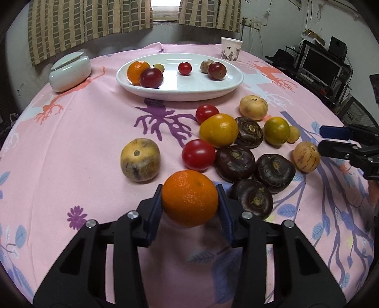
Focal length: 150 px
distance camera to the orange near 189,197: 9.1 cm
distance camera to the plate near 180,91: 17.6 cm
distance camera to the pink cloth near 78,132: 16.2 cm
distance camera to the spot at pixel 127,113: 19.0 cm
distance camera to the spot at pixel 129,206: 11.5 cm
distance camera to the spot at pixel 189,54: 33.6 cm
